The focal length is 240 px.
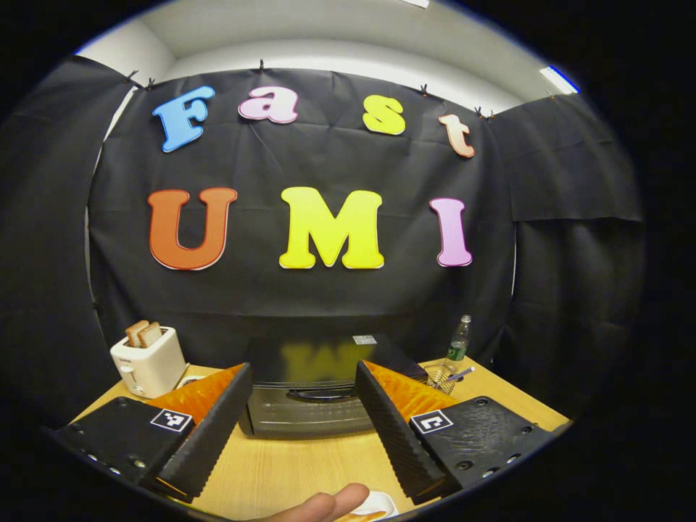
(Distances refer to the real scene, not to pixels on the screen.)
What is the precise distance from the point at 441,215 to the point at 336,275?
463 millimetres

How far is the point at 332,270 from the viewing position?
71.9 cm

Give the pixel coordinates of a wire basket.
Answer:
(443, 377)

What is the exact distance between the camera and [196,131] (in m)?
0.56

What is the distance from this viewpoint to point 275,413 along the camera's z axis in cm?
29.0

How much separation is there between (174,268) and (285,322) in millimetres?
405

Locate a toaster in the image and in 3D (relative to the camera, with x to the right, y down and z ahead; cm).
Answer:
(148,361), at (-40.1, 24.1, 29.9)

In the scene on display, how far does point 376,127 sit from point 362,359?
884mm

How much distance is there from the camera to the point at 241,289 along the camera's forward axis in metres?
0.64

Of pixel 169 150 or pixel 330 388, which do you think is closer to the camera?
pixel 330 388

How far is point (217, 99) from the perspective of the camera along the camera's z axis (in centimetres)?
56.7

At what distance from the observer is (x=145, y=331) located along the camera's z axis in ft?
1.16

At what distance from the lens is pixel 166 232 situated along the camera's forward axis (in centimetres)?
55.1

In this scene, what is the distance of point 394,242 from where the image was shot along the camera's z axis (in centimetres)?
77.6

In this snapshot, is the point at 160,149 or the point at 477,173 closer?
the point at 160,149

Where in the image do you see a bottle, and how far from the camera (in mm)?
(459, 340), 578 mm

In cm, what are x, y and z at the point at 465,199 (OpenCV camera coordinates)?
(48.4, -28.0, 82.5)

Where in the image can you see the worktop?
(297, 467)

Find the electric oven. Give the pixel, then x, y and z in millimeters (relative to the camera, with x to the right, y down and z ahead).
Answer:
(312, 395), at (-43, 223, 283)

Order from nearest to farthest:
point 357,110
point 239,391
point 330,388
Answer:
point 239,391, point 330,388, point 357,110

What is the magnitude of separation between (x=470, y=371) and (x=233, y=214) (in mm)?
797

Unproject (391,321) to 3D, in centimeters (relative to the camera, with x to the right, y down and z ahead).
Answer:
(15.7, 23.4, 76.6)
